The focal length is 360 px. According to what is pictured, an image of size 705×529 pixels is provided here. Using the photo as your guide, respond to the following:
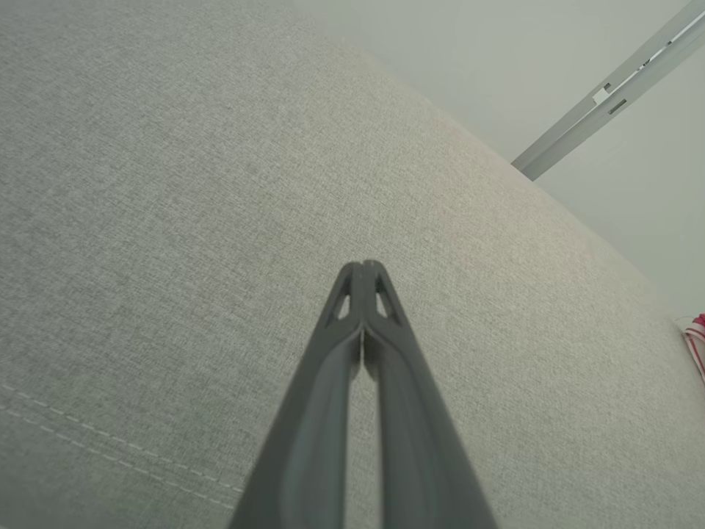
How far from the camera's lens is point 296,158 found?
0.788 ft

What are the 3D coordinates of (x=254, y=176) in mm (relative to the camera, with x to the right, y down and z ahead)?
(-59, -53, 214)

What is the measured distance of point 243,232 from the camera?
0.633ft

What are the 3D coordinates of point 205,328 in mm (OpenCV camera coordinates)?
(-68, 30, 165)

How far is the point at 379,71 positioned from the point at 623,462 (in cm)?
43.4

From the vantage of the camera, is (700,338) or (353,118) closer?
(353,118)

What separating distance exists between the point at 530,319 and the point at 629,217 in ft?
2.389

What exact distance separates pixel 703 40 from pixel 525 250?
60.5 centimetres

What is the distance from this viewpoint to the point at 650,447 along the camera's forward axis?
285 millimetres

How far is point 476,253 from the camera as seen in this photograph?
290 millimetres

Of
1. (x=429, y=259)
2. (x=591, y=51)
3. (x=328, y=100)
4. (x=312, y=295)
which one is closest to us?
(x=312, y=295)

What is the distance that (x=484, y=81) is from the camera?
68.3 centimetres

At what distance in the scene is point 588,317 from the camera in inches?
13.05

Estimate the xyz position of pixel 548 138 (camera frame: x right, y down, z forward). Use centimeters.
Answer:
(41.0, -26.4, 73.2)

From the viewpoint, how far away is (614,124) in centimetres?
68.2

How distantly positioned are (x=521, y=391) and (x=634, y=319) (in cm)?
24.9

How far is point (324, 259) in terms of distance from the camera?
0.211 metres

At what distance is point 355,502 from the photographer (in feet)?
0.555

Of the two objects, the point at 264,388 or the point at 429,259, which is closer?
the point at 264,388

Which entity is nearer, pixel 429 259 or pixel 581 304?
pixel 429 259

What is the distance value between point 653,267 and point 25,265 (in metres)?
1.139

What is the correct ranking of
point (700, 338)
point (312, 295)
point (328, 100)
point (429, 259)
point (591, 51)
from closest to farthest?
point (312, 295) → point (429, 259) → point (328, 100) → point (700, 338) → point (591, 51)

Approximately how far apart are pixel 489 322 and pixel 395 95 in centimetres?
26.4
